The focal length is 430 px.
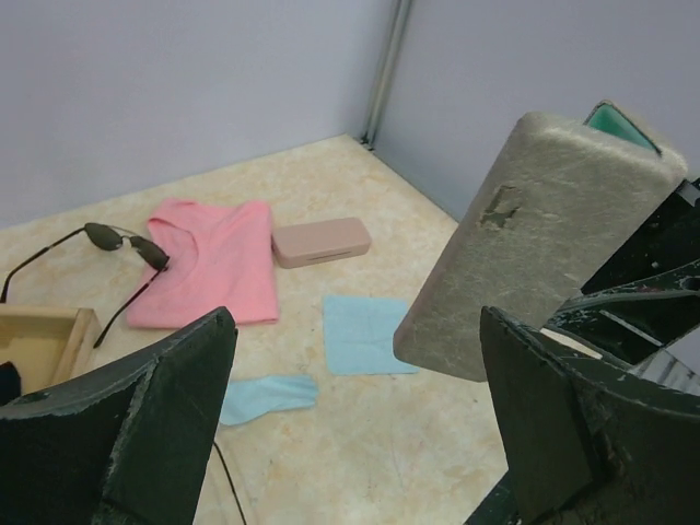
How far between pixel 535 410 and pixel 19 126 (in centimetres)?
71.3

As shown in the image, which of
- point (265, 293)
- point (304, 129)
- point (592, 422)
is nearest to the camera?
point (592, 422)

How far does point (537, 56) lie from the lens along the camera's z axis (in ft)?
2.30

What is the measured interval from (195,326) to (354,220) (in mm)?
646

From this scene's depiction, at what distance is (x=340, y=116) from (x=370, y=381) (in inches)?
24.60

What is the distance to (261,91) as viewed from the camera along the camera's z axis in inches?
30.82

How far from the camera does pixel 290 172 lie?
863 mm

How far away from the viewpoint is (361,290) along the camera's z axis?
689 millimetres

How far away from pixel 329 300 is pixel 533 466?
565 mm

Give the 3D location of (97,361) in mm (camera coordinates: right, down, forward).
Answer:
(-318, 121, 522)

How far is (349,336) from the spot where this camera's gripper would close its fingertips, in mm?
485

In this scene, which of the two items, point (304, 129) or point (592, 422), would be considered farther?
point (304, 129)

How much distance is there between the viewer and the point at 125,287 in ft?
1.98

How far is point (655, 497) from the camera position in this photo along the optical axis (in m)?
0.06

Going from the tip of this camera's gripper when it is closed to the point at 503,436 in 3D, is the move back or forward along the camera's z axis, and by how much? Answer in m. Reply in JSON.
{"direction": "back", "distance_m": 0.024}

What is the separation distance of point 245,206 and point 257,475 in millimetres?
422

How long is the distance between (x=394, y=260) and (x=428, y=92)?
38.6cm

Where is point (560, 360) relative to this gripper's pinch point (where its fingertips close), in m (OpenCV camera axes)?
(0.045, 0.003, -0.054)

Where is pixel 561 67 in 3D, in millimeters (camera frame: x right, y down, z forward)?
(331, -315, 679)

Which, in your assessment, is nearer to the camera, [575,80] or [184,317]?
[184,317]

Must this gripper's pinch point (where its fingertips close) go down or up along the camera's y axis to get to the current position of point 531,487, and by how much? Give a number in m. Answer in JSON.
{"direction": "down", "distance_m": 0.036}

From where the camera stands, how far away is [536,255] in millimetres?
191

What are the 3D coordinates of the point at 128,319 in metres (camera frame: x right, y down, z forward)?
(-0.294, 0.073, 0.549)

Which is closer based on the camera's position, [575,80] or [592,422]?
[592,422]

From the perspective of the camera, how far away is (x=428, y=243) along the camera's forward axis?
2.633 ft

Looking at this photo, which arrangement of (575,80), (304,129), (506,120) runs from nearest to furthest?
(575,80)
(506,120)
(304,129)

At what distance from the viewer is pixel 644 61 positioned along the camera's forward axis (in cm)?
59.9
